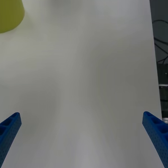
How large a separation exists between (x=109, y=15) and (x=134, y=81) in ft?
0.814

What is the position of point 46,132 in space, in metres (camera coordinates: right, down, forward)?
(-0.093, 0.118, 0.418)

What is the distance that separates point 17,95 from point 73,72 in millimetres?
164

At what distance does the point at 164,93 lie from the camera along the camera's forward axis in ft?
2.636

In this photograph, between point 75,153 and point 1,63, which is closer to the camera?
point 75,153

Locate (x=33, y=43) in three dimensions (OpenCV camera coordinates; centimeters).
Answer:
(-15.8, -12.6, 50.7)

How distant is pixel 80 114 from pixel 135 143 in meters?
0.147

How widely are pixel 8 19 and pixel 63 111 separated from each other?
32.3 centimetres

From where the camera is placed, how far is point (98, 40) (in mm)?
513

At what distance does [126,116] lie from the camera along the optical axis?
16.98 inches

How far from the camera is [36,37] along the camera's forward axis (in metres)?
0.515

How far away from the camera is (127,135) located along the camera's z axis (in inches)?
16.35

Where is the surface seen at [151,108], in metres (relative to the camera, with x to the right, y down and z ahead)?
(0.175, 0.064, 0.439)

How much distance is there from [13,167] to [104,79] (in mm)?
305

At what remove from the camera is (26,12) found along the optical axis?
55.2 centimetres

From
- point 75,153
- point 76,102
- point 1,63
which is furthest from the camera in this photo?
point 1,63

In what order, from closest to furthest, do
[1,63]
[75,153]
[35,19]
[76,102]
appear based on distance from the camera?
[75,153]
[76,102]
[1,63]
[35,19]

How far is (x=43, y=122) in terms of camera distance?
16.76 inches

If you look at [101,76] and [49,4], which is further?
[49,4]

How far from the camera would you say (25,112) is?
0.434 m

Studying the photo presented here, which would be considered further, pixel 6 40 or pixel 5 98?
pixel 6 40

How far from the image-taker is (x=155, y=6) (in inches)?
60.27

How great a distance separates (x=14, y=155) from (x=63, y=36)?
35.5cm
